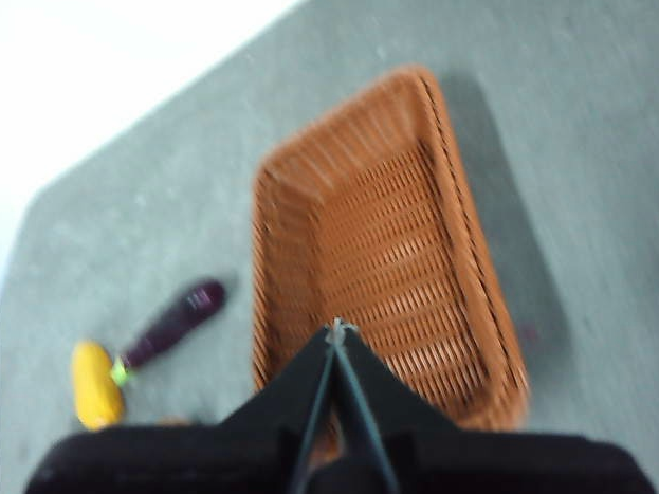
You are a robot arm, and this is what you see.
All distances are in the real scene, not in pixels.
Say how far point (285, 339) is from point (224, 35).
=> My estimate is 510mm.
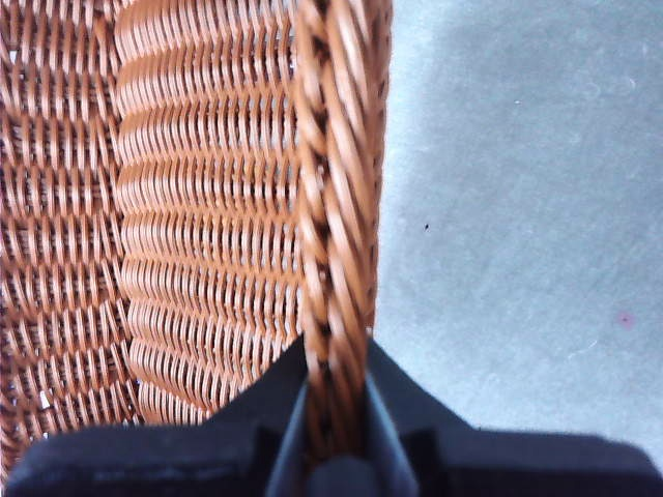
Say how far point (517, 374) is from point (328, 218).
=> My estimate is 313mm.
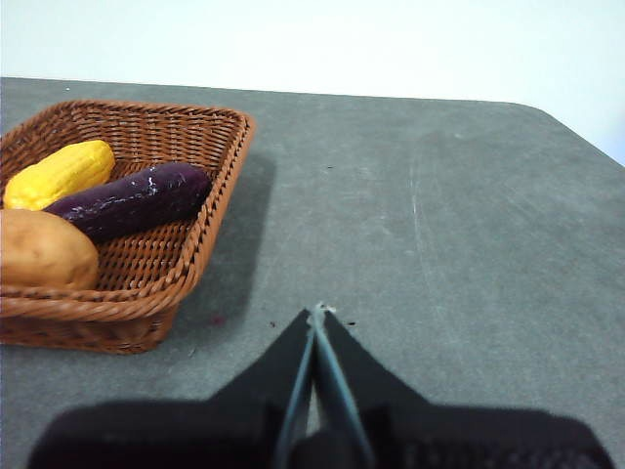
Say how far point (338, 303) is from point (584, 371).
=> My estimate is 160mm.
